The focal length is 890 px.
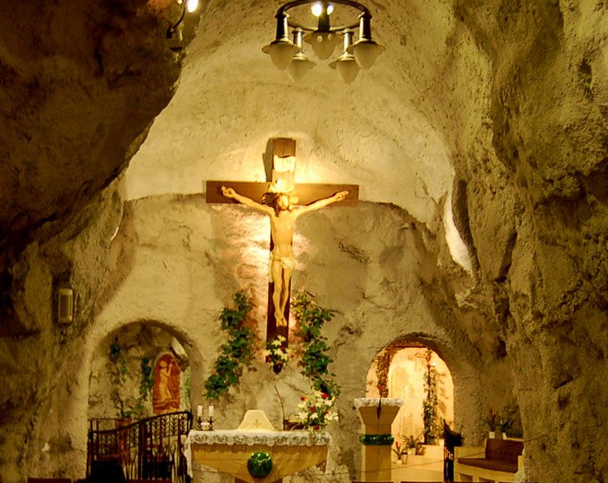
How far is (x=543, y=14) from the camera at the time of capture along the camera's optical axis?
7.49 meters

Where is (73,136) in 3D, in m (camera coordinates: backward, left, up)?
(-6.06, 1.57, 0.72)

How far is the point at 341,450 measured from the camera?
13.5 meters

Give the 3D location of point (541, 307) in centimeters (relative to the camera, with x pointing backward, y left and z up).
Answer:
(-863, -232, -64)

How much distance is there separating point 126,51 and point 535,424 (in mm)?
5590

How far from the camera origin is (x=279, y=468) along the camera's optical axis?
408 inches

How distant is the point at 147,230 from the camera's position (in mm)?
13357

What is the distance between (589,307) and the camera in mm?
8043

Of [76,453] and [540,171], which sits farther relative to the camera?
[76,453]

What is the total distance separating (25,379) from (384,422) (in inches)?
226

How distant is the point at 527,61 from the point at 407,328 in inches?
269

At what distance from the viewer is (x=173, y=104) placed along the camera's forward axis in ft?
41.8

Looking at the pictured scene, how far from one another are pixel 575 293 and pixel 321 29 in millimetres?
3593

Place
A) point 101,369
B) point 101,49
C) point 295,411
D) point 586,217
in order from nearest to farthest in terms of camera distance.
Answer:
point 101,49, point 586,217, point 295,411, point 101,369

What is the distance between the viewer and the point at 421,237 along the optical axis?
13.8 m

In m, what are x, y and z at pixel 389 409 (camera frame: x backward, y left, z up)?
(-12.28, -1.18, -2.32)

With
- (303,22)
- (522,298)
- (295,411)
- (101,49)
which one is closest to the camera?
(101,49)

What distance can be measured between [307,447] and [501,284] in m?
2.98

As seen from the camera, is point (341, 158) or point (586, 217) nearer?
point (586, 217)

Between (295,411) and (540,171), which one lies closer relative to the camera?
(540,171)

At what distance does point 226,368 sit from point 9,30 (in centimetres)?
843

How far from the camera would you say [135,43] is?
6062 mm

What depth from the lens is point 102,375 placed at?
56.4ft
